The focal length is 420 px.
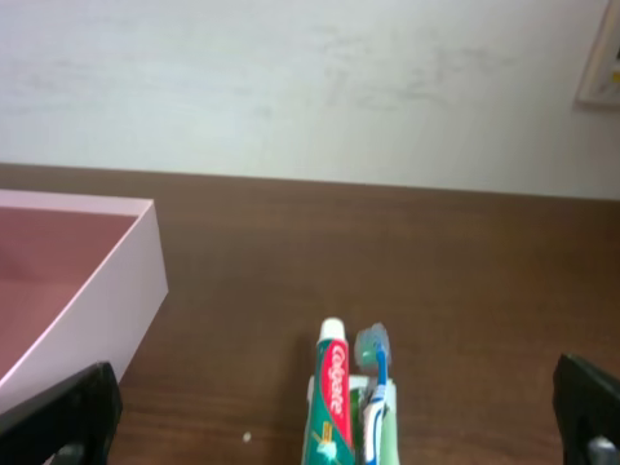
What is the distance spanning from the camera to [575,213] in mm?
572

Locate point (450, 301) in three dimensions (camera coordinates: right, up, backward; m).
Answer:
(0.133, -0.065, -0.392)

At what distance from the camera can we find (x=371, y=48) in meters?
0.528

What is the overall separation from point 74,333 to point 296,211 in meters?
0.340

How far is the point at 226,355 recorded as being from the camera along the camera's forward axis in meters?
0.325

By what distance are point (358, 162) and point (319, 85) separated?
0.400ft

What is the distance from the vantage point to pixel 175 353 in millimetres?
325

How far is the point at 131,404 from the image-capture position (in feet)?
0.303

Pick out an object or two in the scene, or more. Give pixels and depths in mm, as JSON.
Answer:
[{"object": "toothpaste", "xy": [335, 395], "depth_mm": 237}]

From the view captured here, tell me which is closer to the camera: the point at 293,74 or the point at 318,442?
the point at 318,442

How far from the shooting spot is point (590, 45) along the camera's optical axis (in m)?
0.510

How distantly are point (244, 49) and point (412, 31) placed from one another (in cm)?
21.3

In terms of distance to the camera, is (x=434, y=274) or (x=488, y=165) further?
(x=488, y=165)

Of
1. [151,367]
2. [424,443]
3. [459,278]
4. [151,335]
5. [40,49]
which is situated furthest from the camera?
[40,49]

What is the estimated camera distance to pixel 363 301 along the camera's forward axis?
389 mm

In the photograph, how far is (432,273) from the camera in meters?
0.432

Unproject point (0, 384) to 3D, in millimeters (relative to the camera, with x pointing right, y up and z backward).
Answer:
(-132, -65, -182)

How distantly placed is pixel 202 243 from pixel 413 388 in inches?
10.69
